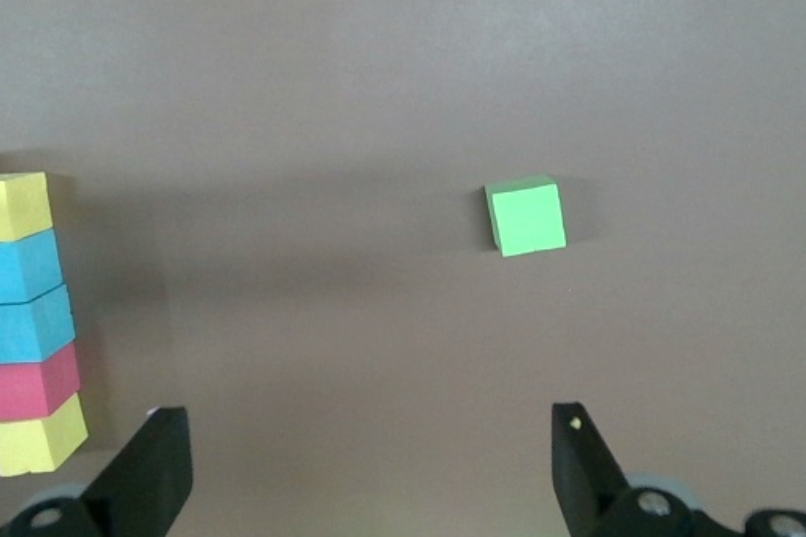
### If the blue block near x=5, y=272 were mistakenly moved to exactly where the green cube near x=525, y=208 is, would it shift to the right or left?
right

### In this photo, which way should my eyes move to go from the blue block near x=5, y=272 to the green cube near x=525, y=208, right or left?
right

